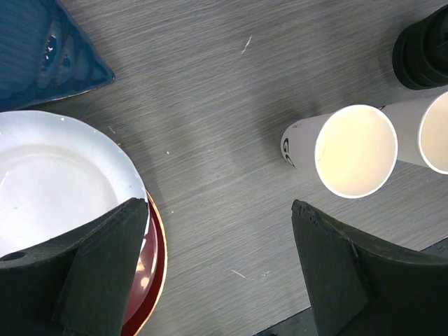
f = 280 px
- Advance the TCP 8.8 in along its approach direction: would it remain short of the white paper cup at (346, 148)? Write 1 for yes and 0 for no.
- 0
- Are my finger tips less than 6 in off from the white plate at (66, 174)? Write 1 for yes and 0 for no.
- 0
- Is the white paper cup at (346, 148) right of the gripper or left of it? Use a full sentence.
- Compared with the jaws, the white paper cup at (346, 148) is off to the right.
